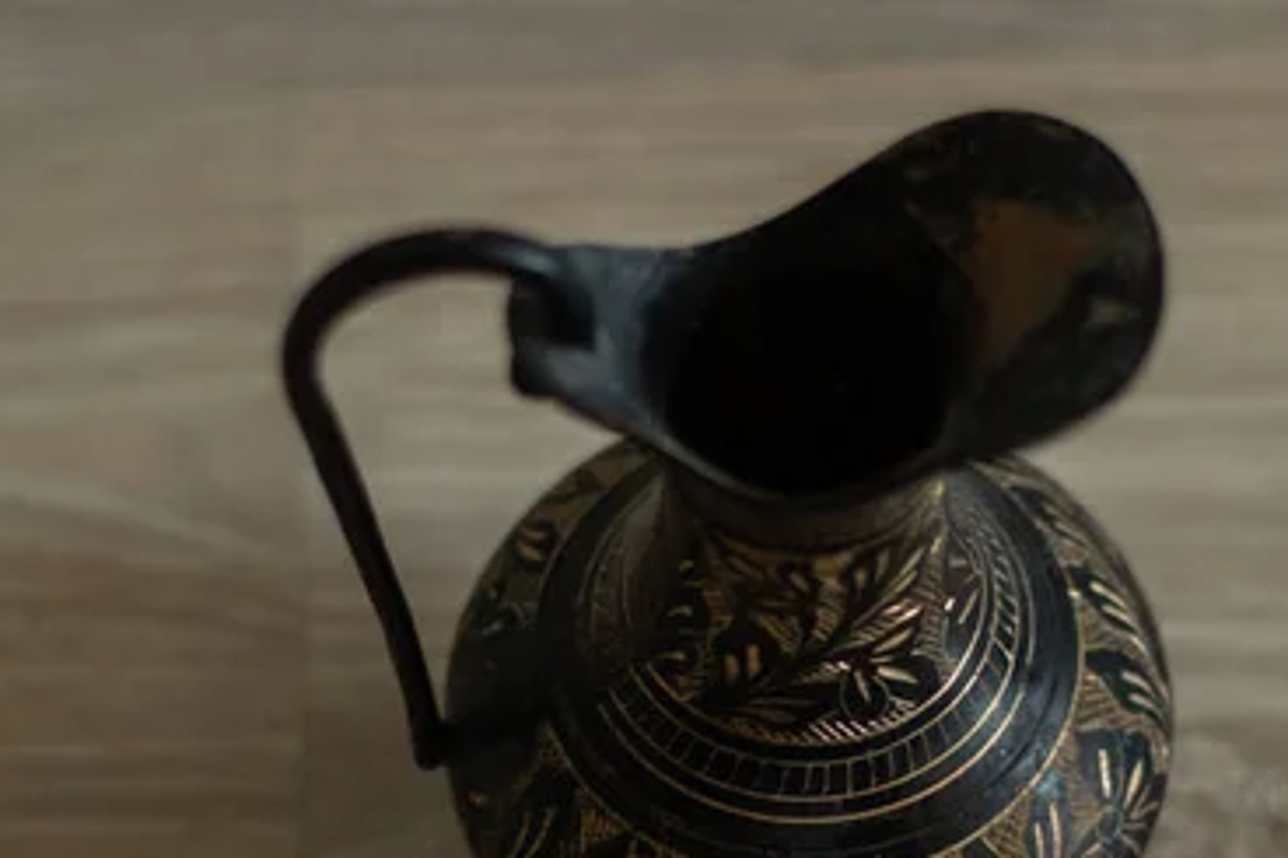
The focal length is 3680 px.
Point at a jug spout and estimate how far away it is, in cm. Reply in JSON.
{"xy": [869, 316], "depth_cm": 41.7}
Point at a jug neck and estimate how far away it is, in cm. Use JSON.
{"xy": [796, 516], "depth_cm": 39.0}
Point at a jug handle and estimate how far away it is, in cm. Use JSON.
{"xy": [334, 439], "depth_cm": 39.9}
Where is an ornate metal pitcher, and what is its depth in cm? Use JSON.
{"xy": [803, 618], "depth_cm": 41.6}
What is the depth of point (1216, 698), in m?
0.53
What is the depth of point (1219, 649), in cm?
53.6
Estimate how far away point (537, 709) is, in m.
0.45
